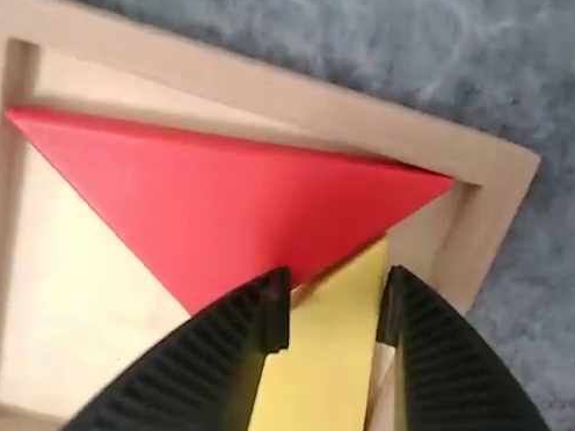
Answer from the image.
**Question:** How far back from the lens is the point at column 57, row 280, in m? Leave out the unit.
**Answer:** 0.135

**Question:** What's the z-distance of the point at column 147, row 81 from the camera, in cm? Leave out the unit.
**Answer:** 11.5

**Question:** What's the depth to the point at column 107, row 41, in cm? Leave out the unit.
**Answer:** 10.6

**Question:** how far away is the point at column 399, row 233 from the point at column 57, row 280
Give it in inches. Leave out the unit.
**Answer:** 3.4

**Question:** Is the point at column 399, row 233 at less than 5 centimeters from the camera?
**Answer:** no

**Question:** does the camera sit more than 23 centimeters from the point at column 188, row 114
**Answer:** no

